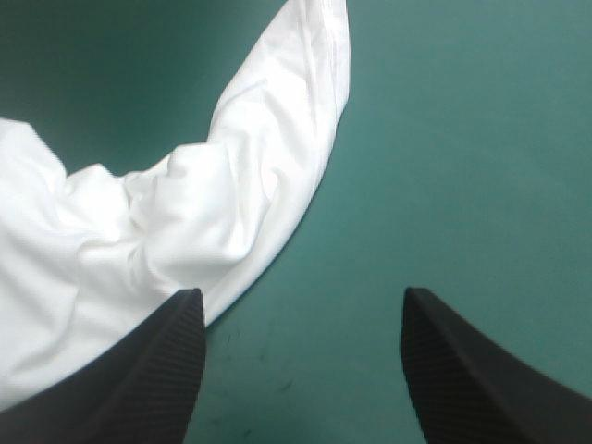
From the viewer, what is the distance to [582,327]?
0.32 metres

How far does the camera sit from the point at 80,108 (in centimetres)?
36.1

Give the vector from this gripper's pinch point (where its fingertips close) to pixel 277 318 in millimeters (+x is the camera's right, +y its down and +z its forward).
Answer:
(-13, 46, 182)

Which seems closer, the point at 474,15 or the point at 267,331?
the point at 267,331

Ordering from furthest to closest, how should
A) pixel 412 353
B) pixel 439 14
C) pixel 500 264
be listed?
pixel 439 14
pixel 500 264
pixel 412 353

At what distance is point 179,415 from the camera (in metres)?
0.10

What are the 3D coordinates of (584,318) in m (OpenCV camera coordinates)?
(0.203, 0.083, 0.324)

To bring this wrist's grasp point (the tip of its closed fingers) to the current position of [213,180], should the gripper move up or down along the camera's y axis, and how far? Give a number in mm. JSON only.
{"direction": "up", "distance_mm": 45}

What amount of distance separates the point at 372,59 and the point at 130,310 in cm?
29.0

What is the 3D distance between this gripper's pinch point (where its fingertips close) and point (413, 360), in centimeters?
3.0

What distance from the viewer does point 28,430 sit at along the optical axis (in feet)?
0.20

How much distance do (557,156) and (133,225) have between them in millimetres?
341

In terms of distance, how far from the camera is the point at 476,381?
0.08m

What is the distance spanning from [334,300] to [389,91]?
0.19m

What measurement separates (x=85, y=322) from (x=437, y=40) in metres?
0.38

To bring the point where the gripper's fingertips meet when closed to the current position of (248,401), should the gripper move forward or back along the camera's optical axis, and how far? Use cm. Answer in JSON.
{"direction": "forward", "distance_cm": 15.8}

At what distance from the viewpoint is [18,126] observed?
340 millimetres

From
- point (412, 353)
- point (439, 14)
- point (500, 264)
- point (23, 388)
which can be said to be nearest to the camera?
point (412, 353)

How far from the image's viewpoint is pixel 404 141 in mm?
377

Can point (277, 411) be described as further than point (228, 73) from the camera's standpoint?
No

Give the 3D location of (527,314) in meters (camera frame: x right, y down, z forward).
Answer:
(0.162, 0.080, 0.321)

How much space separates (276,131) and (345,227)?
9.5 centimetres

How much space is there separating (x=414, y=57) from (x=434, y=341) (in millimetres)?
369

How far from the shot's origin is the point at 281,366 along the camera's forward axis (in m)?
0.29

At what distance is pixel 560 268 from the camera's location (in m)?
0.34

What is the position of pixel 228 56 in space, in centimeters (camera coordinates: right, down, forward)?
(-5.8, -12.5, 40.0)

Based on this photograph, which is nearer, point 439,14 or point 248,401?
point 248,401
